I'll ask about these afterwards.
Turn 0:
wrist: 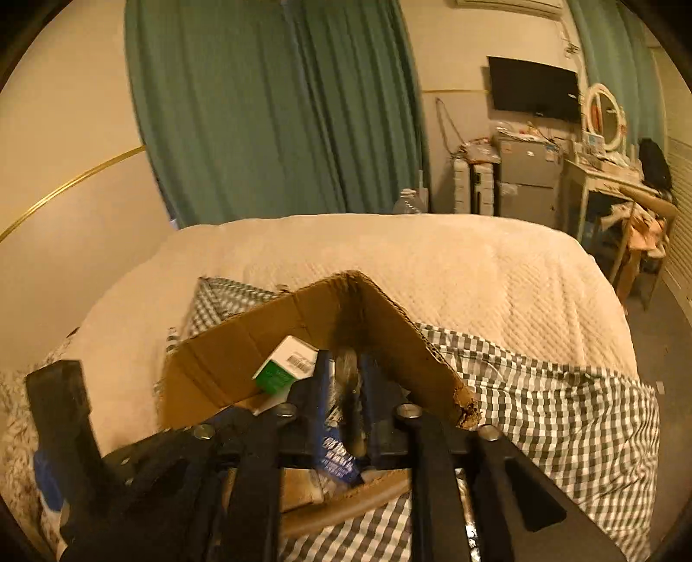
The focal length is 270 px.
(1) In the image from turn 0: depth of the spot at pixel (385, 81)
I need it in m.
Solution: 1.61
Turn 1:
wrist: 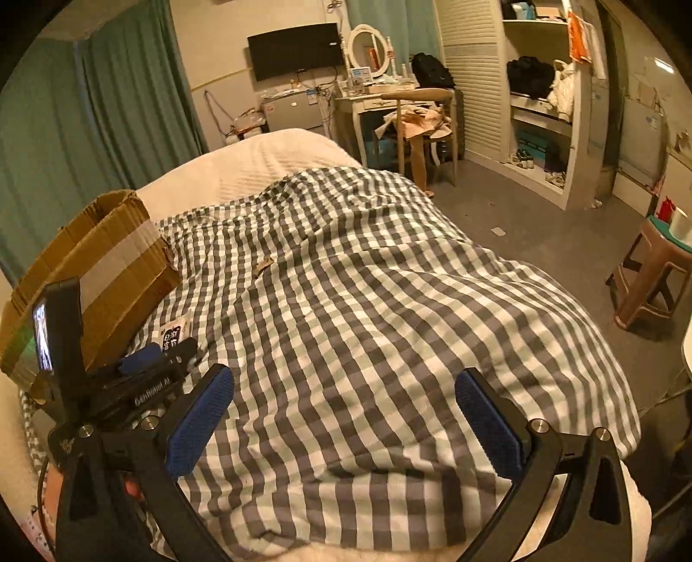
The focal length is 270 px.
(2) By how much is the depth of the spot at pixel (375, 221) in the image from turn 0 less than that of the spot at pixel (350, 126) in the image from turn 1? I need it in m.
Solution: 1.19
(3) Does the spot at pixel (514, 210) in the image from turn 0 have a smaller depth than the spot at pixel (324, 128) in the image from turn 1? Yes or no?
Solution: Yes
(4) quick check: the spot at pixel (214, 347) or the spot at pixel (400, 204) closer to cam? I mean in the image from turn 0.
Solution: spot at pixel (214, 347)
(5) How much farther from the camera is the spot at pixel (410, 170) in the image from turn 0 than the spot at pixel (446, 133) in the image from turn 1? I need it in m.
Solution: 0.62
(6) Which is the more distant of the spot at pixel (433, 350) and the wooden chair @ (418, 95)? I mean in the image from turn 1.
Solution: wooden chair @ (418, 95)
